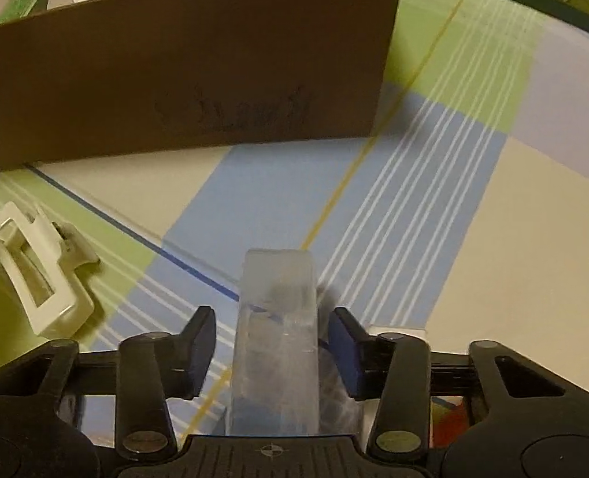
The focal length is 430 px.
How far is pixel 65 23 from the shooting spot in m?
0.154

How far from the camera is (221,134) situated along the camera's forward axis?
24.5 cm

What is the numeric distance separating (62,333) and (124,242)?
0.064 meters

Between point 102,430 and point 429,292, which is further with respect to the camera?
point 429,292

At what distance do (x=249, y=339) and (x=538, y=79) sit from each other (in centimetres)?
29.3

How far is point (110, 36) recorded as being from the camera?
0.166 meters

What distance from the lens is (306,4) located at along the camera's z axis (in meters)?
0.162

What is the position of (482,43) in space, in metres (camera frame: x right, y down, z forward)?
(0.151, -0.152, 0.292)

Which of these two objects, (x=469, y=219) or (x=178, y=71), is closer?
(x=178, y=71)

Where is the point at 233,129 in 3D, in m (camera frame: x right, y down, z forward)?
(-0.035, -0.063, 0.243)

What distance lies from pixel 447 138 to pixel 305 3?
0.137 m

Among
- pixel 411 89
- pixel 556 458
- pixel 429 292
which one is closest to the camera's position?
pixel 556 458

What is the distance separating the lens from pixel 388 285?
0.729 ft

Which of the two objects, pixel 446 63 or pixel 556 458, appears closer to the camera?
pixel 556 458

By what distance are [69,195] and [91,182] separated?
0.69 inches

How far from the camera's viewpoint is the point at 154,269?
0.228 metres

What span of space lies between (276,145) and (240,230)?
0.059 m

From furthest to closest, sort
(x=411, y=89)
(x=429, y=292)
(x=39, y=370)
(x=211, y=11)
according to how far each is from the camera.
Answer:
(x=411, y=89) → (x=429, y=292) → (x=211, y=11) → (x=39, y=370)

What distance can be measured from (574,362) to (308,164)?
196mm

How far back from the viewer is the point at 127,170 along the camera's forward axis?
253mm

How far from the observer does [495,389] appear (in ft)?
0.235

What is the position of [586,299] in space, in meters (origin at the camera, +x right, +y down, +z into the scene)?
(0.174, 0.038, 0.213)

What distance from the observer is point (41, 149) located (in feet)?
0.788
